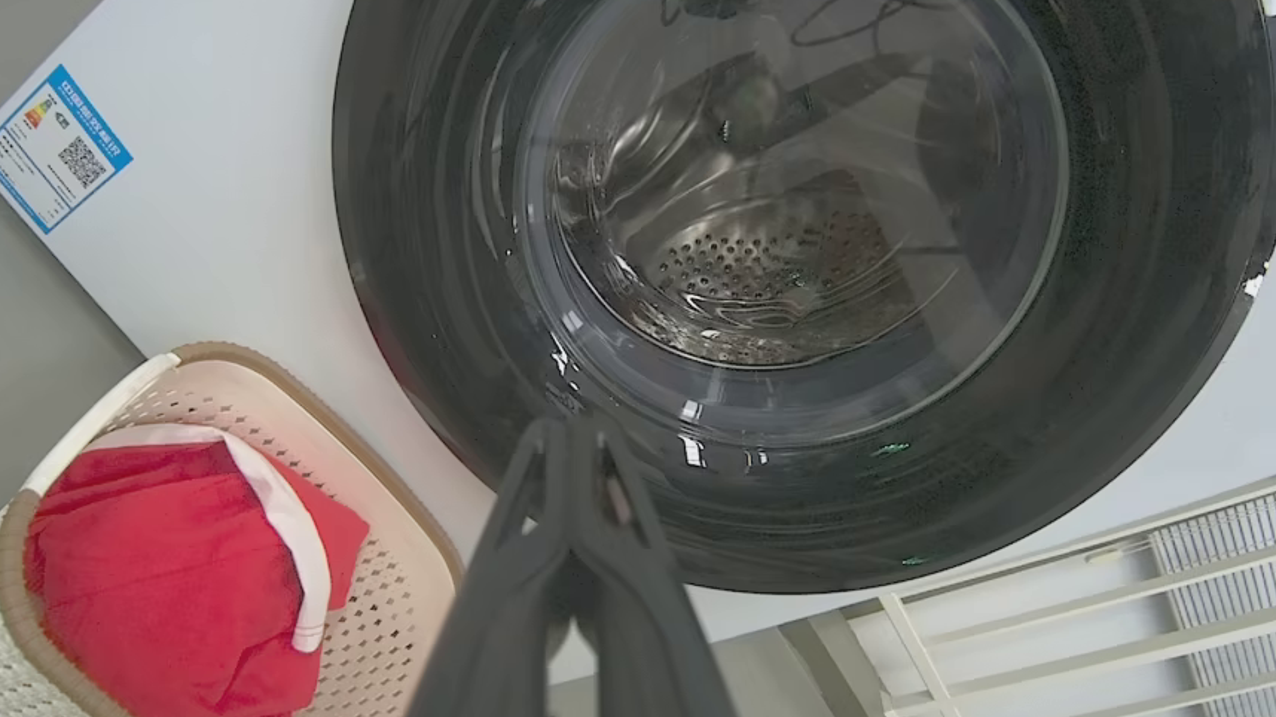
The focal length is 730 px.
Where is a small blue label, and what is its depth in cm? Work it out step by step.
Position in the image: (54, 153)
Edge pixels: (18, 109), (91, 194)
Size in the image = √((91 − 18)² + (194 − 109)²) = 112 px
Real size ≈ 5.9 cm
Distance = focal length × real size / size in the image = 730 × 5.9 / 112 = 38.5 cm
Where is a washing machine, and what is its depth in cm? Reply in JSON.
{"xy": [907, 139], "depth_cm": 37.0}
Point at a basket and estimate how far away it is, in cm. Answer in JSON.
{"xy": [207, 384], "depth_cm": 39.3}
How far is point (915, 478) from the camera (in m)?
0.399
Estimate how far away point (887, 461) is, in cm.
40.2
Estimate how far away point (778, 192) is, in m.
0.395
